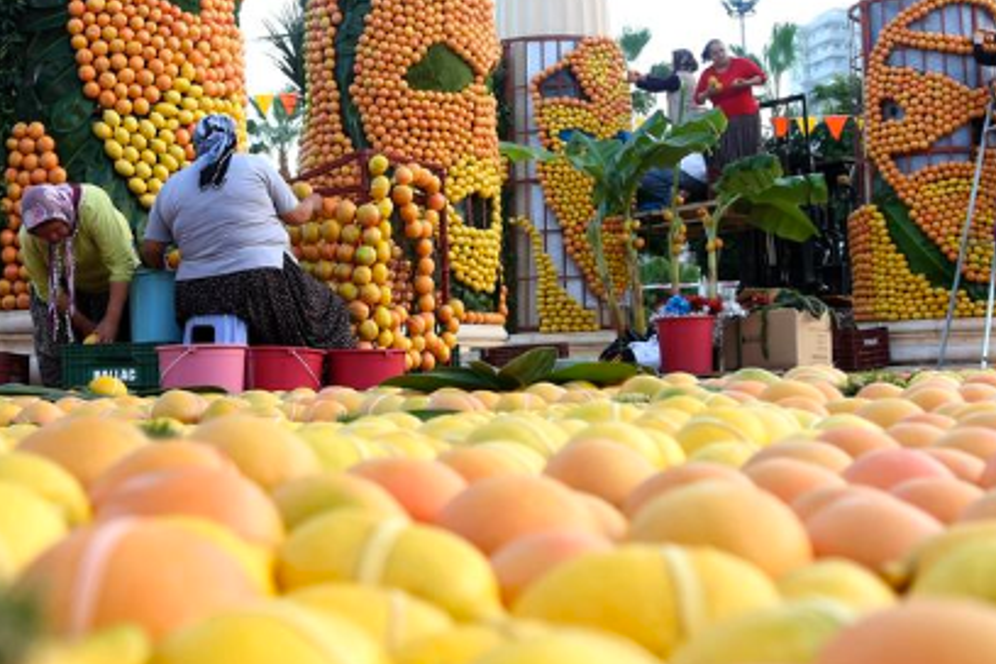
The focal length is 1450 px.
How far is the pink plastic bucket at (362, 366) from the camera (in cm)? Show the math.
Edges: (326, 371), (408, 367)
Real span ≈ 31.2 cm
Span in pixels = √((408 − 326)² + (371 − 367)²) = 82 px
Distance from the camera = focal length × real span / span in pixels = 1450 × 31.2 / 82 = 551.7 cm
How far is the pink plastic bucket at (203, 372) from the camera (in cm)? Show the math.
Edges: (158, 366), (247, 370)
Real span ≈ 30.1 cm
Span in pixels = √((247 − 158)² + (370 − 366)²) = 89 px
Distance from the camera = focal length × real span / span in pixels = 1450 × 30.1 / 89 = 490.4 cm
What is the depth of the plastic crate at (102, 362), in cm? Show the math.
Edges: (60, 362), (159, 369)
Real span ≈ 36.1 cm
Span in pixels = √((159 − 60)² + (369 − 362)²) = 99 px
Distance from the camera = focal length × real span / span in pixels = 1450 × 36.1 / 99 = 528.7 cm
